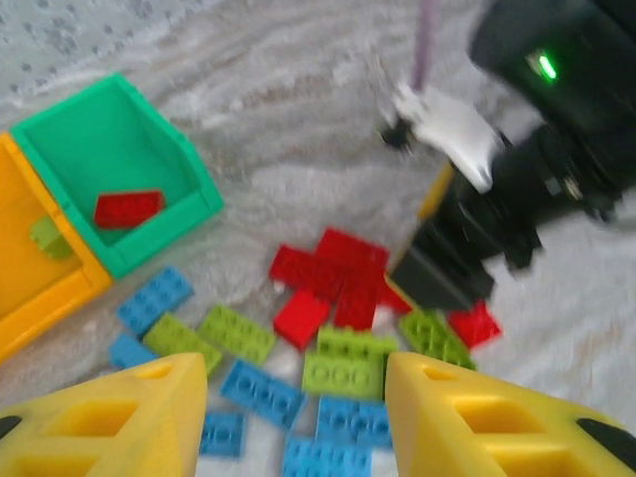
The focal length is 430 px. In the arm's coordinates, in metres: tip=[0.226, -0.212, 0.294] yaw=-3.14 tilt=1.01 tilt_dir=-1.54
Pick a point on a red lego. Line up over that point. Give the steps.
Red lego: at (119, 210)
Where the gripper would land: (312, 453)
Error right in the image ≈ -0.185 m
Error up in the image ≈ 0.208 m
Image right, in the arm's axes = (cos(yaw), sin(yaw)) = (cos(-3.14), sin(-3.14)) = (-1.000, -0.002)
Image up, in the arm's axes = (-sin(yaw), cos(yaw)) = (0.002, -1.000)
Move = error right * image right + error up * image up = -0.185 * (-1.000, -0.002) + 0.208 * (0.002, -1.000) = (0.185, -0.208) m
New position = tip + move = (0.226, -0.212) + (0.185, -0.208) = (0.411, -0.420) m
Distance to move = sqrt(0.185^2 + (-0.208)^2) = 0.278 m
Already lined up (within 0.02 m)? 0.278 >= 0.02, so no
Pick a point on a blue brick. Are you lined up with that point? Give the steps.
Blue brick: at (251, 388)
Where the gripper would land: (312, 453)
Error right in the image ≈ -0.047 m
Error up in the image ≈ 0.044 m
Image right, in the arm's axes = (cos(yaw), sin(yaw)) = (cos(-3.14), sin(-3.14)) = (-1.000, -0.002)
Image up, in the arm's axes = (-sin(yaw), cos(yaw)) = (0.002, -1.000)
Move = error right * image right + error up * image up = -0.047 * (-1.000, -0.002) + 0.044 * (0.002, -1.000) = (0.047, -0.044) m
New position = tip + move = (0.226, -0.212) + (0.047, -0.044) = (0.273, -0.256) m
Distance to move = sqrt(0.047^2 + (-0.044)^2) = 0.064 m
Lined up (within 0.02 m)? 0.064 >= 0.02, so no
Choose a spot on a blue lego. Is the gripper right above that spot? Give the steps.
Blue lego: at (223, 433)
Where the gripper would land: (312, 453)
Error right in the image ≈ -0.067 m
Error up in the image ≈ 0.013 m
Image right, in the arm's axes = (cos(yaw), sin(yaw)) = (cos(-3.14), sin(-3.14)) = (-1.000, -0.002)
Image up, in the arm's axes = (-sin(yaw), cos(yaw)) = (0.002, -1.000)
Move = error right * image right + error up * image up = -0.067 * (-1.000, -0.002) + 0.013 * (0.002, -1.000) = (0.067, -0.013) m
New position = tip + move = (0.226, -0.212) + (0.067, -0.013) = (0.293, -0.225) m
Distance to move = sqrt(0.067^2 + (-0.013)^2) = 0.068 m
Lined up (within 0.02 m)? 0.068 >= 0.02, so no
